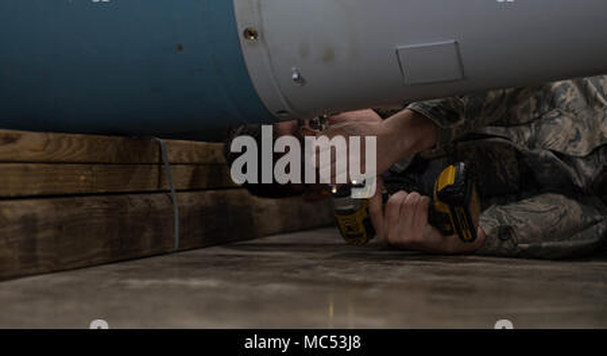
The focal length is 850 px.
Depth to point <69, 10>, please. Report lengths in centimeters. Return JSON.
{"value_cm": 109.1}
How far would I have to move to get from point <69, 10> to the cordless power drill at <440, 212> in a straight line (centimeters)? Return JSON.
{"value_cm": 56.6}
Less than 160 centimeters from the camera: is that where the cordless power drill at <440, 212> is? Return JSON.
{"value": true}
